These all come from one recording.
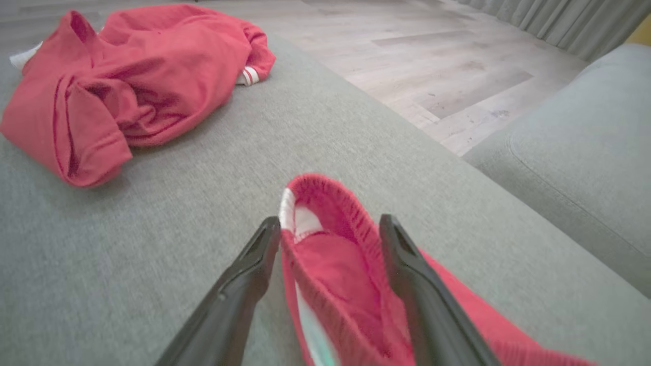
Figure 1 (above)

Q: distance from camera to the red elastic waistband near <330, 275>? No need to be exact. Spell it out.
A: thirteen centimetres
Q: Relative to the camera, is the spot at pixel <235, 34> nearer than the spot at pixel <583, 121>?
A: yes
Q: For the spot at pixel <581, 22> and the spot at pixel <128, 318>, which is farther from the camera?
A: the spot at pixel <581, 22>
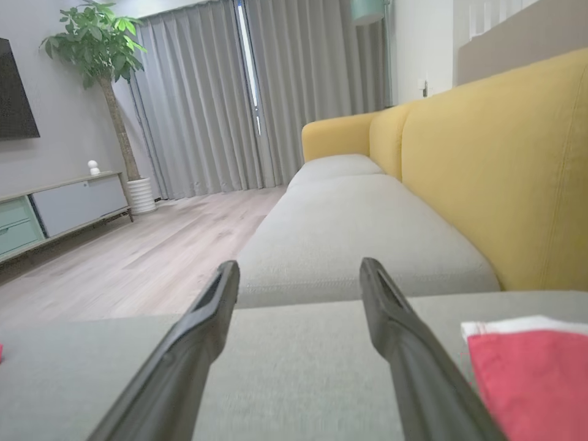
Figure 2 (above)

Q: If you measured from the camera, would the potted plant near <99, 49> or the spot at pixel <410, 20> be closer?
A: the spot at pixel <410, 20>
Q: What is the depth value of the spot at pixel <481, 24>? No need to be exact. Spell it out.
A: one hundred forty-four centimetres
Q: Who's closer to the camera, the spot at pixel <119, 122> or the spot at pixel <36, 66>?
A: the spot at pixel <36, 66>
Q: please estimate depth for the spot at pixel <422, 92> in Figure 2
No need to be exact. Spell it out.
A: two hundred twelve centimetres
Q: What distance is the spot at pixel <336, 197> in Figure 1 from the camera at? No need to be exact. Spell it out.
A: thirteen centimetres
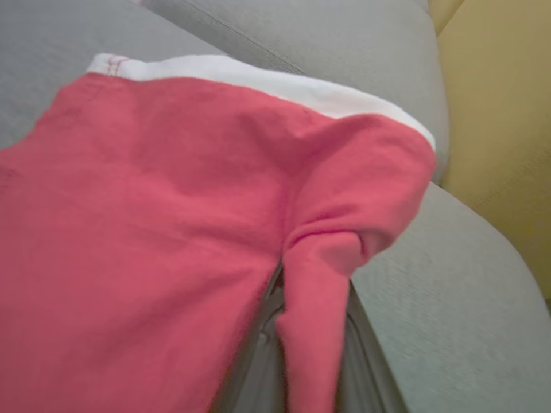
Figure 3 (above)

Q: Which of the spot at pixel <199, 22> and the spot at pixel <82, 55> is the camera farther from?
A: the spot at pixel <199, 22>
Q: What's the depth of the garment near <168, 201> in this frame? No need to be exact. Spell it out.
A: eleven centimetres
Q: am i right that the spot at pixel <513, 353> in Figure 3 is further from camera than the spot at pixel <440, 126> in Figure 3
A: no
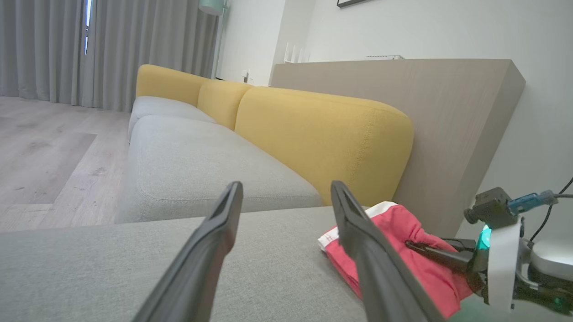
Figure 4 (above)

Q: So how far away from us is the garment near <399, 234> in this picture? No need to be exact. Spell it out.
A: thirty-three centimetres
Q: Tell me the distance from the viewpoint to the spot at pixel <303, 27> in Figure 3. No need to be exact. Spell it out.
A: forty-six centimetres
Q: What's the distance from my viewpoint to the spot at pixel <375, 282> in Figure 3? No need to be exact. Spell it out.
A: nineteen centimetres
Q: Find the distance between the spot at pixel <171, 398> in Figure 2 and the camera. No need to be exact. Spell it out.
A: seven centimetres
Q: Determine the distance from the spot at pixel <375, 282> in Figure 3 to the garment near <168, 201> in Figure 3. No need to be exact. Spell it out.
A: fourteen centimetres
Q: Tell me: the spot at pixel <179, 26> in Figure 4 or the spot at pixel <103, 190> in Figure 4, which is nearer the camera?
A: the spot at pixel <103, 190> in Figure 4
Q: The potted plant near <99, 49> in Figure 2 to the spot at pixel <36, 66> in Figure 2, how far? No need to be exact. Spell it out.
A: fifty-five centimetres
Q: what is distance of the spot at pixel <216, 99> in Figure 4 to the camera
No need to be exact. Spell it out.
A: one hundred ninety-five centimetres
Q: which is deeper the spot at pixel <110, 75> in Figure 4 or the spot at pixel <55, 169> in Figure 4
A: the spot at pixel <110, 75> in Figure 4
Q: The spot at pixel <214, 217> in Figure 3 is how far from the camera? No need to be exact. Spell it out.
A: eleven centimetres
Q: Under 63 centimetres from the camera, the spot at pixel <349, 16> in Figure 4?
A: no
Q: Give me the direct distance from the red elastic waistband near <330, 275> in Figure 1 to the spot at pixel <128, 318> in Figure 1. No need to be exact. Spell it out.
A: ten centimetres
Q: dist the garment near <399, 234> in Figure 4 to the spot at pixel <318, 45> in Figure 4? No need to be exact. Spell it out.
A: one hundred eighty-two centimetres
